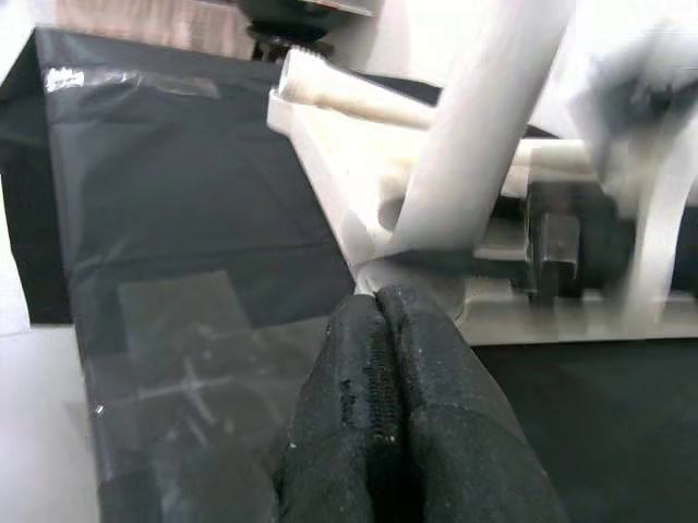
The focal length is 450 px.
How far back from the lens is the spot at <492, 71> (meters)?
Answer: The depth is 0.155 m.
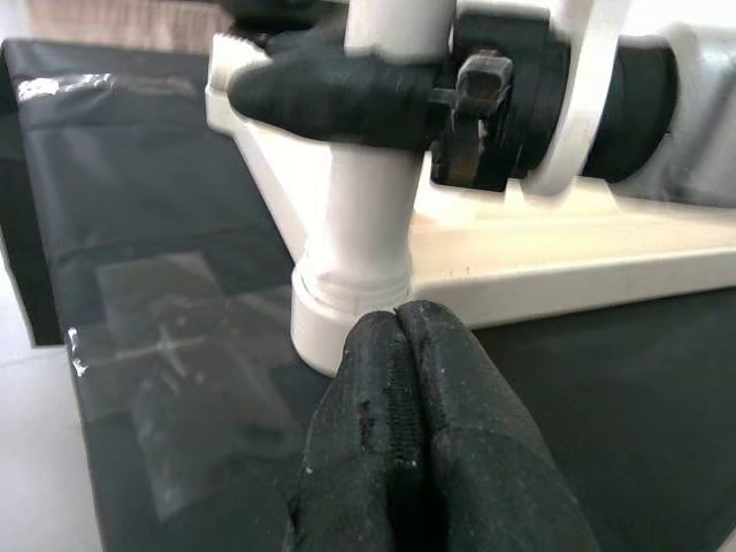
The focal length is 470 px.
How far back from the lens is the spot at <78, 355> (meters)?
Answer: The depth is 0.188 m.
